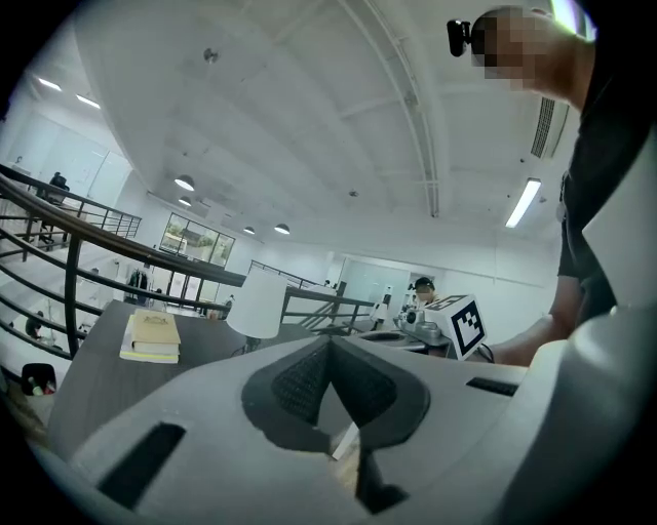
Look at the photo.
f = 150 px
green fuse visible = false
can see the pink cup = false
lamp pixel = 259,304
